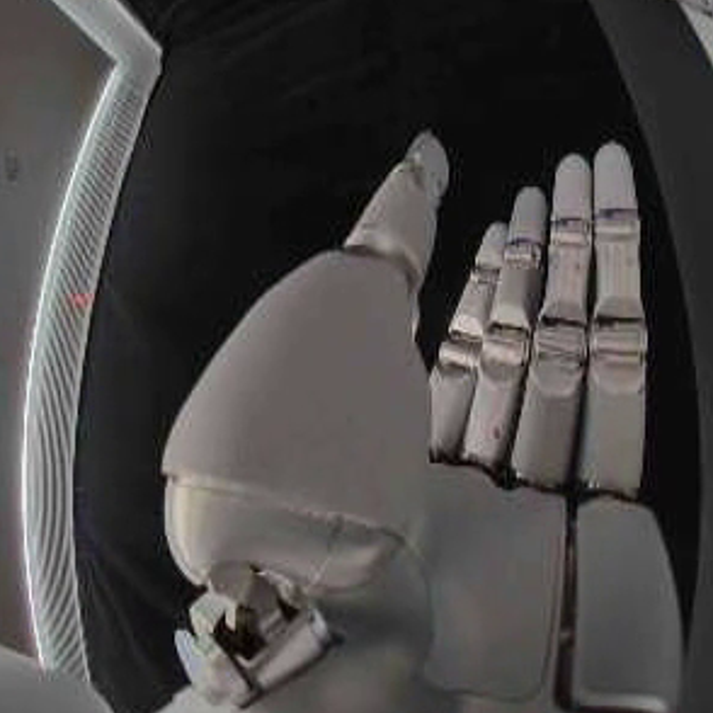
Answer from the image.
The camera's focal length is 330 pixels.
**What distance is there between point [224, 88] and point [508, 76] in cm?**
approximately 95.2 cm

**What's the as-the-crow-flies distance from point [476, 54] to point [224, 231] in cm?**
approximately 72.0 cm

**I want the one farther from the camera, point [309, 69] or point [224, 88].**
point [224, 88]

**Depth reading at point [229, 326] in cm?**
approximately 73.1 cm

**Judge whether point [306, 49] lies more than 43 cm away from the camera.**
yes

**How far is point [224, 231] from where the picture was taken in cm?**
approximately 79.3 cm

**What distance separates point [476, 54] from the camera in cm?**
approximately 58.0 cm

